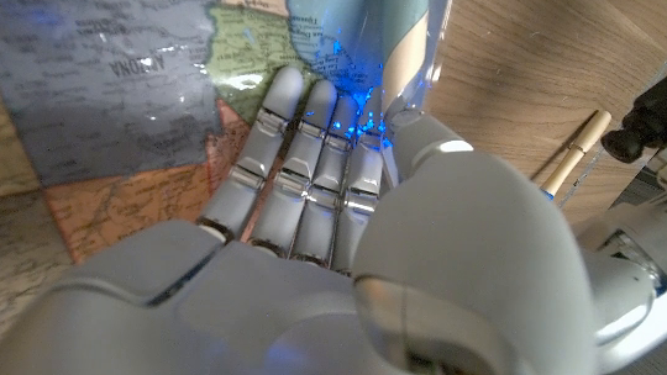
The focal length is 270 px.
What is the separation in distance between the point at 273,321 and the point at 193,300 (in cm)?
1.9

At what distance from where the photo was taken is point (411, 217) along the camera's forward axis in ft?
0.193

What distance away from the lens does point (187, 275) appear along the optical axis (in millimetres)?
68

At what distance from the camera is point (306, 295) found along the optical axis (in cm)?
6.6

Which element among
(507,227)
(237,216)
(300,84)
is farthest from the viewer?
(300,84)

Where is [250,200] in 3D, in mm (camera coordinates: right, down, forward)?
(-32, 5, 106)

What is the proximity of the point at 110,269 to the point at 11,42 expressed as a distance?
8.8 cm

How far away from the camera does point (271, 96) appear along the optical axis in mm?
128

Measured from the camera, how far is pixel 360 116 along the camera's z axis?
13.0 centimetres

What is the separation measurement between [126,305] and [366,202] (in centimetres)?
8.5

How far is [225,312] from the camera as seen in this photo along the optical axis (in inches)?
2.44

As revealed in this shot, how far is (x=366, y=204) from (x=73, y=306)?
0.092 m

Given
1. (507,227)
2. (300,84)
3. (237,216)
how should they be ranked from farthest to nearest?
(300,84) → (237,216) → (507,227)

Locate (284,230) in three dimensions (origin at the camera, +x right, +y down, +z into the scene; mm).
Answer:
(-19, 15, 106)

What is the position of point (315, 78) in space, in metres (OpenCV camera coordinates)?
(-0.008, -0.047, 0.131)

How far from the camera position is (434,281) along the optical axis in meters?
0.050

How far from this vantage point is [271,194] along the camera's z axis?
11.4cm

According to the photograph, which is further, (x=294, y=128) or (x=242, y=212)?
(x=294, y=128)

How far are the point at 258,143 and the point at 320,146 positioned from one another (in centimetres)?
2.8

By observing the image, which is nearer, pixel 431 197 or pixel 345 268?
pixel 431 197

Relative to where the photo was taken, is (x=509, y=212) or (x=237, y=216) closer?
(x=509, y=212)

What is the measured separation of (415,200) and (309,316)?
3.5 cm

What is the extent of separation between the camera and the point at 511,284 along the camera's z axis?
4.6cm
